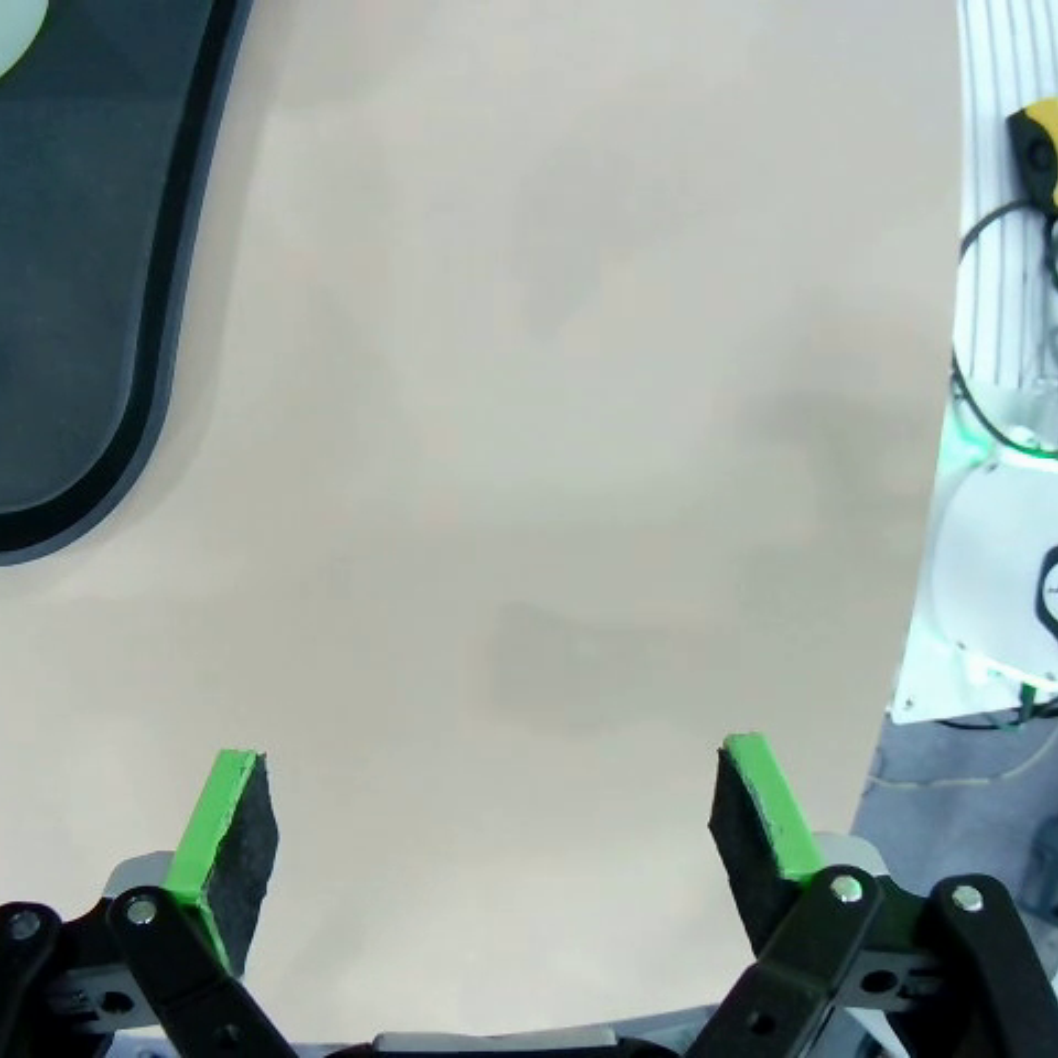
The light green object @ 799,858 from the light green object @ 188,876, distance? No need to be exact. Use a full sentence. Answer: A string stretched from the light green object @ 799,858 to the light green object @ 188,876 would measure 8cm.
